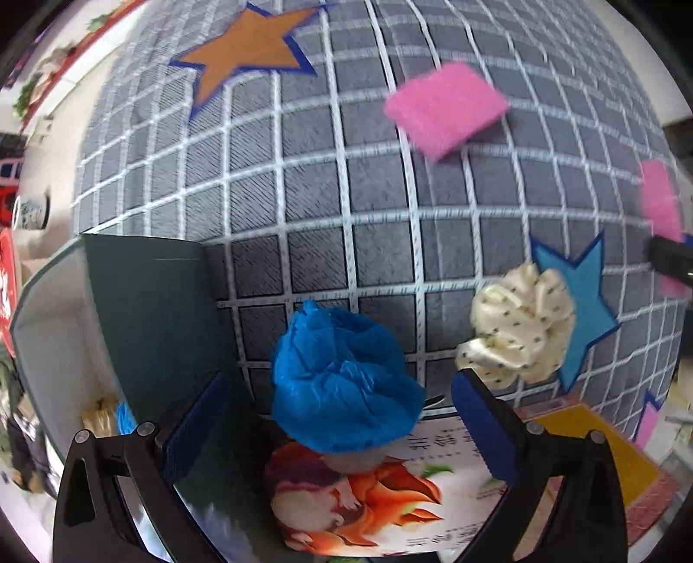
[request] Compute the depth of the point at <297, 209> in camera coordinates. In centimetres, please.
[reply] It's about 15.0 cm away.
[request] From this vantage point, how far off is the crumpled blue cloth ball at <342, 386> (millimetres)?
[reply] Its depth is about 93 mm.
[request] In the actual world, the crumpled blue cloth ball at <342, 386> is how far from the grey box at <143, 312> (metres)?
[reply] Around 0.093 m, point to point.
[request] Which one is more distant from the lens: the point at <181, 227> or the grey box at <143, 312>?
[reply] The point at <181, 227>, by depth.
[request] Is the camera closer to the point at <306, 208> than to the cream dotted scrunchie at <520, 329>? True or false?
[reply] False
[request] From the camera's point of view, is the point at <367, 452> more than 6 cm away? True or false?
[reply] True
